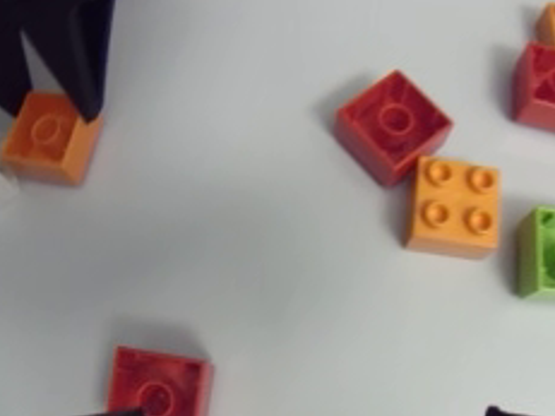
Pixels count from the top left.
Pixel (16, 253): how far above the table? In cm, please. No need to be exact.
Roughly 0 centimetres.
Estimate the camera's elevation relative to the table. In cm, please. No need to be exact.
Roughly 20 centimetres.
